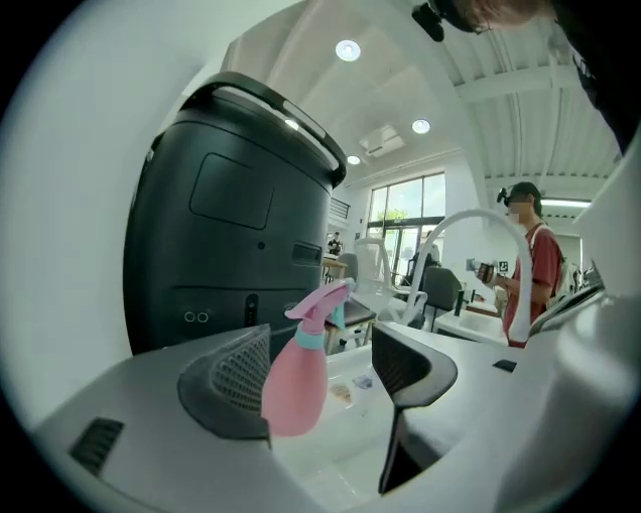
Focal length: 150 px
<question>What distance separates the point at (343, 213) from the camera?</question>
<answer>About 692.7 centimetres.</answer>
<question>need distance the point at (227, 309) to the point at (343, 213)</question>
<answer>Roughly 709.0 centimetres.</answer>
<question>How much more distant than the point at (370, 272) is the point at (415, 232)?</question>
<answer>Just about 370.7 centimetres.</answer>
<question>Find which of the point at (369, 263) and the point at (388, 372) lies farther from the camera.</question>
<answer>The point at (369, 263) is further away.</answer>
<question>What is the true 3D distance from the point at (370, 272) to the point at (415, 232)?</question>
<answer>roughly 486.3 centimetres</answer>
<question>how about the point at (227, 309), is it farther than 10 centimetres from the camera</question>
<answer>Yep</answer>
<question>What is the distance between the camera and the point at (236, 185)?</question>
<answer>Its depth is about 26.9 centimetres.</answer>
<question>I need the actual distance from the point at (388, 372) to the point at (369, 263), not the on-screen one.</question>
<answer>It comes to 110.4 centimetres.</answer>
